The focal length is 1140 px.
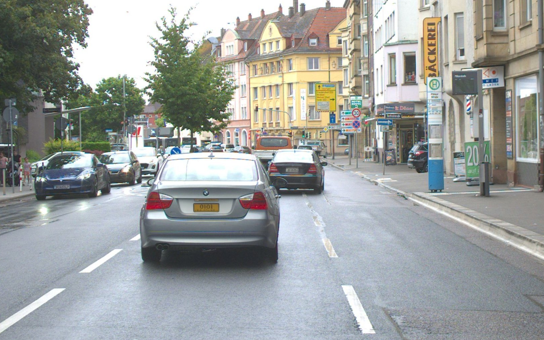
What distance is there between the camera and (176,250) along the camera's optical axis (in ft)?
44.4

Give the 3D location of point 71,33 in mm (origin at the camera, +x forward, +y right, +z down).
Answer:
(45361, -7964, -5361)

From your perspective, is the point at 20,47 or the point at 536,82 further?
the point at 20,47

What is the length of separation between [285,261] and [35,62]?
34.7 meters

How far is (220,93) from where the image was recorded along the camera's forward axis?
4638 centimetres

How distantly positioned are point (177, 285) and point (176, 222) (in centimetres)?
124

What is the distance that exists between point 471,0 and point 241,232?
3278 centimetres

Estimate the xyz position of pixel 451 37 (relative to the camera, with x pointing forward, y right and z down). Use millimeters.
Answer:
(50964, 8016, -5861)

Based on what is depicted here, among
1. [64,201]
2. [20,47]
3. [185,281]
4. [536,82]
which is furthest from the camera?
[20,47]

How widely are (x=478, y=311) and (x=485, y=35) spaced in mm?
28271

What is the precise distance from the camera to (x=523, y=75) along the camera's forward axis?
35386 mm

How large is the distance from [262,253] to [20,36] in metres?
32.6

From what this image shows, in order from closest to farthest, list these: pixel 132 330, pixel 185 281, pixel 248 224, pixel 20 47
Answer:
pixel 132 330 < pixel 185 281 < pixel 248 224 < pixel 20 47

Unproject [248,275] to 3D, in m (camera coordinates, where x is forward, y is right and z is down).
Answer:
(13.42, -0.28, 1.22)

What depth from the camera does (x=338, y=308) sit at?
10.8 meters

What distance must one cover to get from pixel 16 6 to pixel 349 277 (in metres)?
32.7

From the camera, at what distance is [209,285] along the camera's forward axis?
12495 millimetres

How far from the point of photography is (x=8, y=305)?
11.0 metres

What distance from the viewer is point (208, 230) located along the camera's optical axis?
13.4m

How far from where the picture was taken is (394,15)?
3111 inches

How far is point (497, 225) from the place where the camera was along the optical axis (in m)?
21.3

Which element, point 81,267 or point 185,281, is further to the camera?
point 81,267

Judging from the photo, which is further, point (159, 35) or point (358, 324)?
point (159, 35)
